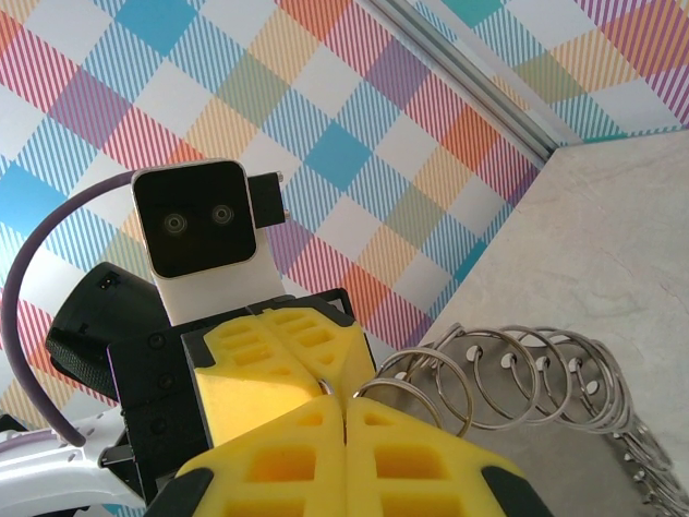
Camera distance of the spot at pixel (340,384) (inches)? about 3.9 inches
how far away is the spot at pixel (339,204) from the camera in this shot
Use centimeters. about 74.1 centimeters
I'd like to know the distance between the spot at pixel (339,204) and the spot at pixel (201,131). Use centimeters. about 25.4 centimeters
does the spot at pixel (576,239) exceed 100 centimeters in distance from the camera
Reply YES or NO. NO
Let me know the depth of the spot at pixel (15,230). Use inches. about 25.2 inches
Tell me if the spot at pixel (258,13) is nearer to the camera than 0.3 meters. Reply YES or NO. NO
